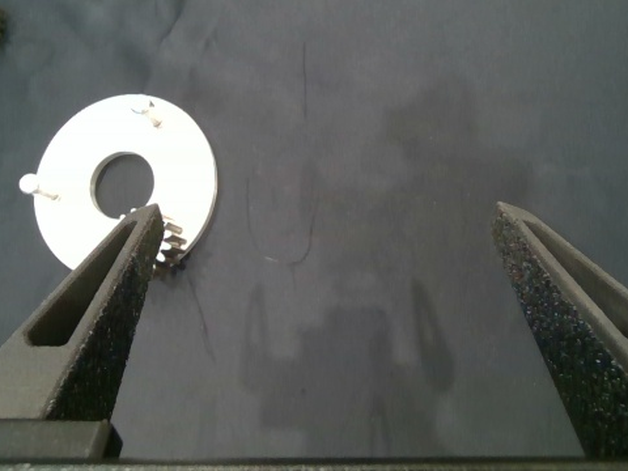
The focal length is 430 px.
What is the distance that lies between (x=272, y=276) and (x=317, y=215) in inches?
2.03

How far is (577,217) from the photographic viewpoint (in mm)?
279

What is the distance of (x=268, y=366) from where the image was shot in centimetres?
27.8

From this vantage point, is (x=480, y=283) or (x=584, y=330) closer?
(x=584, y=330)

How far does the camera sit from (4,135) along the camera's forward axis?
1.055 ft

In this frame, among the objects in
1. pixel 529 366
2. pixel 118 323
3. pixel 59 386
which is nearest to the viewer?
pixel 59 386

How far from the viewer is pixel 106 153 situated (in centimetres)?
30.3

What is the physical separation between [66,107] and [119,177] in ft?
0.255

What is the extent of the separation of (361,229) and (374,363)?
8.7cm

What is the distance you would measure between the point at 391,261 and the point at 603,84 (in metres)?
0.182

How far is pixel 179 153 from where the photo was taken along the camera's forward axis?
11.77 inches

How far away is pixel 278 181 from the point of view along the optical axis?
0.976 ft

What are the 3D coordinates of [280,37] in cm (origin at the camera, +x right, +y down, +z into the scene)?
(-2.5, -14.8, 31.5)

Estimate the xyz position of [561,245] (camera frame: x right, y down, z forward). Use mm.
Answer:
(60, 2, 107)

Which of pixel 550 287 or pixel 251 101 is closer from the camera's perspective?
pixel 550 287

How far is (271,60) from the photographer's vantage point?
31.2 cm

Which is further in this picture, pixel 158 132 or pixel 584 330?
pixel 158 132

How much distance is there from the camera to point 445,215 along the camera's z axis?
0.935ft

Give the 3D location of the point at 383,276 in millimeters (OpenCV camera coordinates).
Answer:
(45, 27, 282)

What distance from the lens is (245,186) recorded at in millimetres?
298

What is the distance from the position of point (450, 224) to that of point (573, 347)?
198mm

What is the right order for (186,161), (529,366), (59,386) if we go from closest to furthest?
(59,386) → (529,366) → (186,161)

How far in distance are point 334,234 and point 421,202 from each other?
0.203 feet
